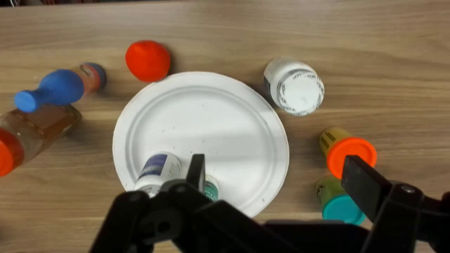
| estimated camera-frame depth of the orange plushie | 25.8 centimetres |
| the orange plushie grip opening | 4.6 centimetres |
